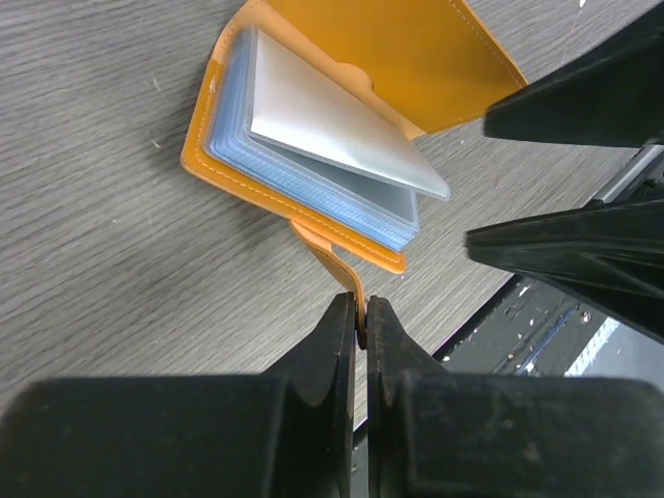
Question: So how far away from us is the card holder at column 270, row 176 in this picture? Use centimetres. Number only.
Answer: 15.6

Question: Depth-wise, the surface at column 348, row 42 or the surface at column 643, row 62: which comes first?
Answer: surface at column 643, row 62

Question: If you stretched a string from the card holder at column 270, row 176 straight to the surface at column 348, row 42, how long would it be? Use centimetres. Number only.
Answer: 6.9

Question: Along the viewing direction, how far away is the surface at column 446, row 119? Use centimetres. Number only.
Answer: 20.6

